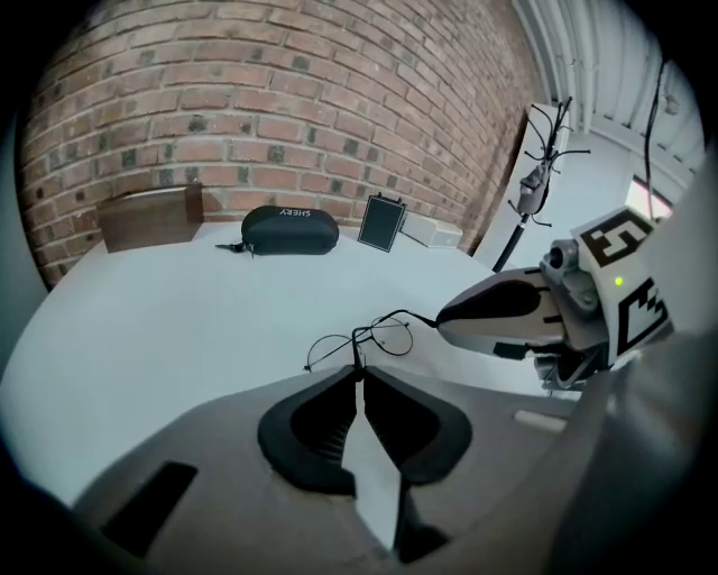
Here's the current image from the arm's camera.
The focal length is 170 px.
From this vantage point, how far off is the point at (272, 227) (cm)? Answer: around 23.3cm
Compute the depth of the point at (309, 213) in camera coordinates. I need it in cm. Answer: around 26.0cm
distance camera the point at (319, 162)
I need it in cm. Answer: around 38.4cm
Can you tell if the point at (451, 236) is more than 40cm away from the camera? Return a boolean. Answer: true
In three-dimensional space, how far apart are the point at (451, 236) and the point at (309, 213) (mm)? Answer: around 581mm
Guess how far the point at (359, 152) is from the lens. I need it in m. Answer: around 0.415m
